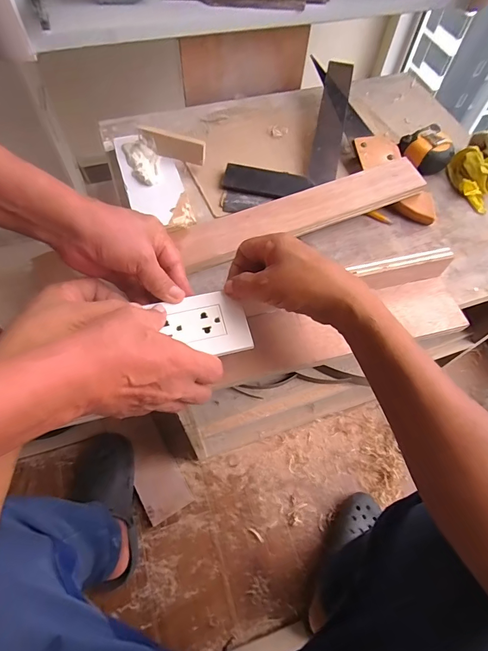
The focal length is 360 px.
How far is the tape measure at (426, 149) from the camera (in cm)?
57.0
